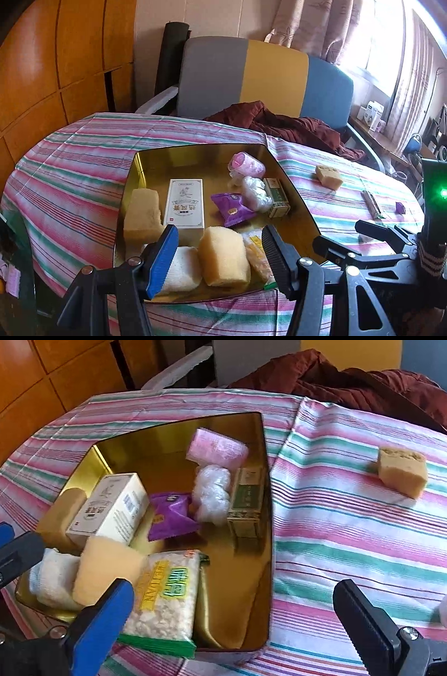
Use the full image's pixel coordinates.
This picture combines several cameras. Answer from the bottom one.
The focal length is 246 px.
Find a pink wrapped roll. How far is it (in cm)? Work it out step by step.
Pixel: (218, 447)
Edges: (190, 442), (244, 462)
Size in pixels = √((244 − 190)² + (462 − 442)²) = 58 px
True size ≈ 6.4 cm
Distance from the camera = focal length × true size / size in pixels = 246 × 6.4 / 58 = 27.1 cm
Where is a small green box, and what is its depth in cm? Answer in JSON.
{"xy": [248, 500], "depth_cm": 23.3}
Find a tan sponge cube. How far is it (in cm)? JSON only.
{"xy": [403, 471], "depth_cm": 22.8}
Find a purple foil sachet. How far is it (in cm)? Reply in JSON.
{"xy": [172, 516], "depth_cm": 23.8}
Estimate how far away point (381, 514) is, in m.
0.235
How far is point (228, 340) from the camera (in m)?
0.829
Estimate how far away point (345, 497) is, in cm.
25.7
